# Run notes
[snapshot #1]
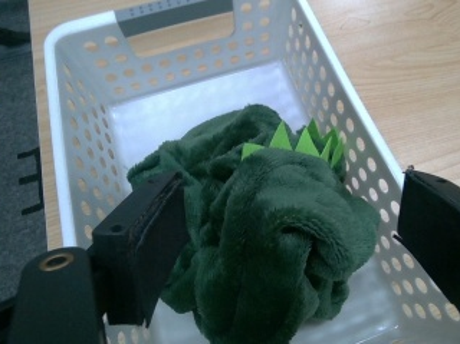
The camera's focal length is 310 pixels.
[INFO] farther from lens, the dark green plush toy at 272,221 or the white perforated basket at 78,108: The white perforated basket
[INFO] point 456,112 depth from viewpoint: 0.25 m
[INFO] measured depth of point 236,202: 0.14 m
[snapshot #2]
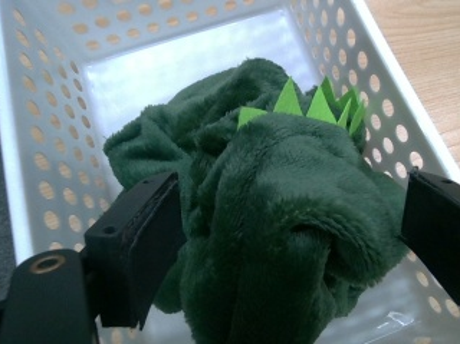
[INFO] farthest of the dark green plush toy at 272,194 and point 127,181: Point 127,181
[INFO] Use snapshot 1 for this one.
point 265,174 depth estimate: 0.14 m
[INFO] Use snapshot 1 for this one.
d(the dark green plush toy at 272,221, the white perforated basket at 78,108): 0.16 m
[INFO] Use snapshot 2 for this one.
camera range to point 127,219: 0.07 m
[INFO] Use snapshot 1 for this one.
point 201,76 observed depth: 0.27 m
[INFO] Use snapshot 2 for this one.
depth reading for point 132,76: 0.22 m
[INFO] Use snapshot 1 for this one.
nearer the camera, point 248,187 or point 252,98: Point 248,187
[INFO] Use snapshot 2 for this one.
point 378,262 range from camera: 0.09 m
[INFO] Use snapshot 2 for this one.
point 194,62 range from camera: 0.22 m
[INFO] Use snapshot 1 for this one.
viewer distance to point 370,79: 0.26 m
